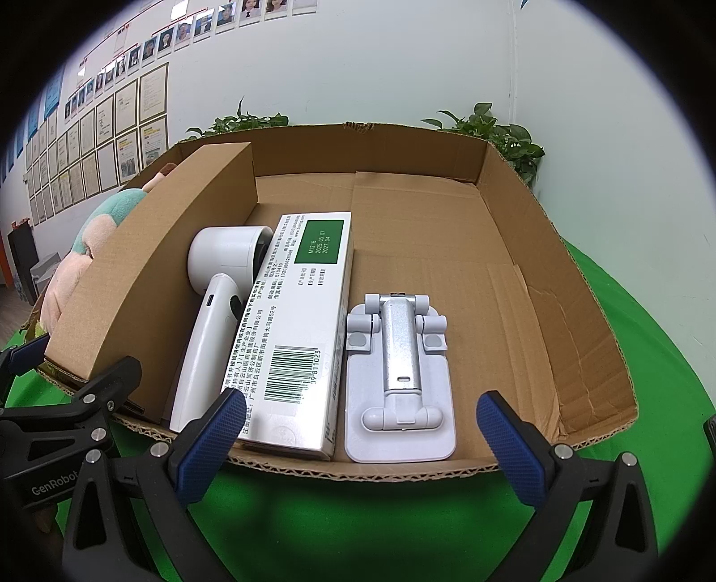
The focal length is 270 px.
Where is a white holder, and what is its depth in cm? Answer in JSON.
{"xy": [398, 399], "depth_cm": 14.5}
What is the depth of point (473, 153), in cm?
32.8
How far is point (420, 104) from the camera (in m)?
1.008
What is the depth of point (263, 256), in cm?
20.2
